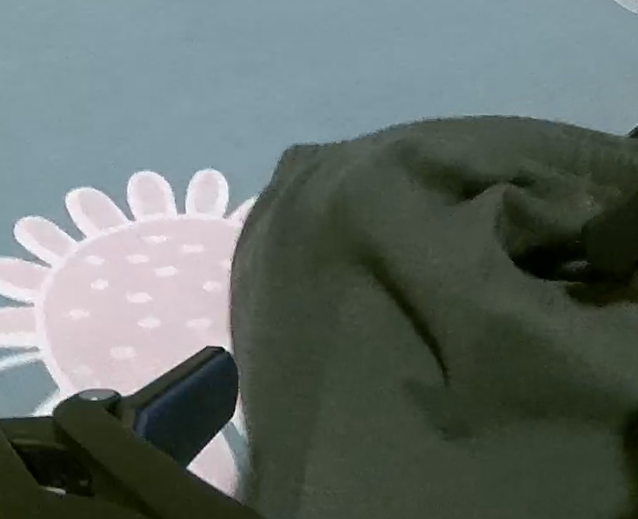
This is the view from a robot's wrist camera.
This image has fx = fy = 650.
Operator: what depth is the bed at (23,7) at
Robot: 12.5 in
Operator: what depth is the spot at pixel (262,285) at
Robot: 8.5 in
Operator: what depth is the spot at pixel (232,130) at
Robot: 11.8 in
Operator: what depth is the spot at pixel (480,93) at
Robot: 14.1 in
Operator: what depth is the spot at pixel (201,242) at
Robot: 10.1 in
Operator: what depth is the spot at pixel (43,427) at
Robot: 3.7 in
